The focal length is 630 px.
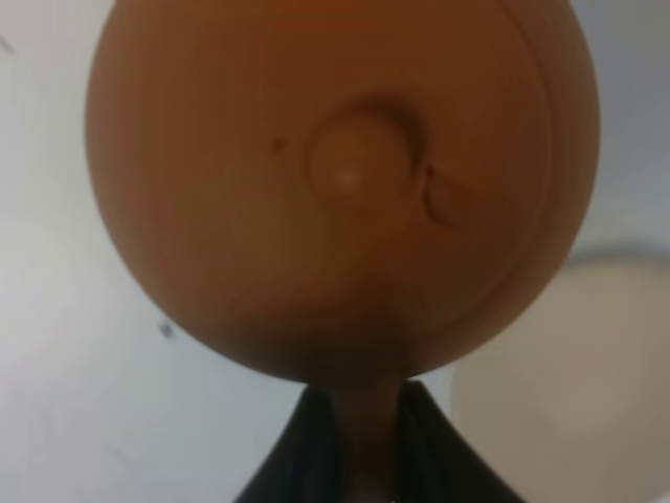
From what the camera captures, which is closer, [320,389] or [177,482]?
[320,389]

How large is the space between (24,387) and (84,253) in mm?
54

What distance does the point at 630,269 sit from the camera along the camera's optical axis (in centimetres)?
22.6

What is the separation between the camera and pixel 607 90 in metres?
0.212

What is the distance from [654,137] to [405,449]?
171 mm

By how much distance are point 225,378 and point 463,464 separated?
0.500ft

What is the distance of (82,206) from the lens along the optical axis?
210 mm

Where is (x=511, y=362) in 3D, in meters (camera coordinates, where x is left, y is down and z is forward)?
(-0.065, 0.039, 0.230)

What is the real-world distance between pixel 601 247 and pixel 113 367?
176 mm

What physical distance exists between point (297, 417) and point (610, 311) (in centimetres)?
16.3

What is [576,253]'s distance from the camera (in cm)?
22.3

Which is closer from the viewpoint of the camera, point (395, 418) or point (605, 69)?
point (395, 418)

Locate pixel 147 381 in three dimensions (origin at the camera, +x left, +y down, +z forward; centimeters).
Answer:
(6.6, 4.5, 22.5)

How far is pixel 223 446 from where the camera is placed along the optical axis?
23.3cm

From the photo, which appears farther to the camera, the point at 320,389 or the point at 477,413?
the point at 477,413

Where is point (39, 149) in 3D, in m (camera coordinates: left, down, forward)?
(0.095, -0.034, 0.206)

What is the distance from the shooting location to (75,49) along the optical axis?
20.0cm

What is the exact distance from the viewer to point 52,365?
222mm

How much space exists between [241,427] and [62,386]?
64 millimetres

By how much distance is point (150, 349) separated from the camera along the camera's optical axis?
0.731ft

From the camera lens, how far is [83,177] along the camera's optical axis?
0.209 m
